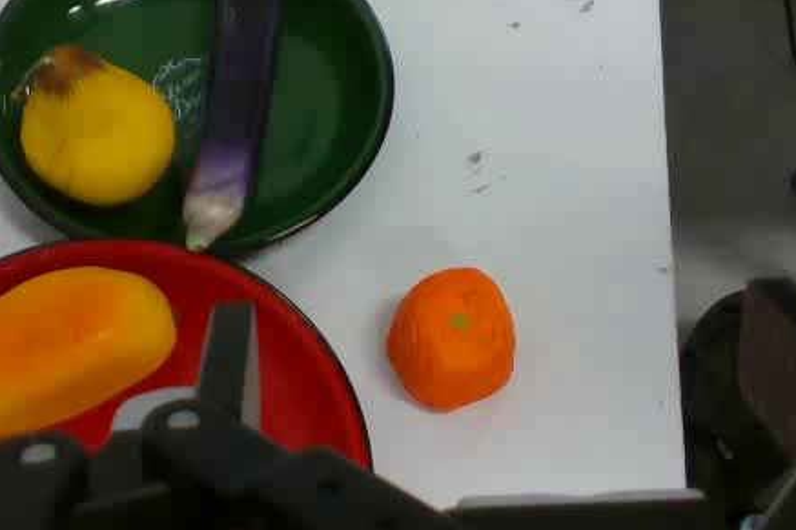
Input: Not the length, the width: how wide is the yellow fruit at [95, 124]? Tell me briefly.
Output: Just about 2.9 inches.
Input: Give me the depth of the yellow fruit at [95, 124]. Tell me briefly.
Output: Roughly 21.0 inches from the viewpoint.
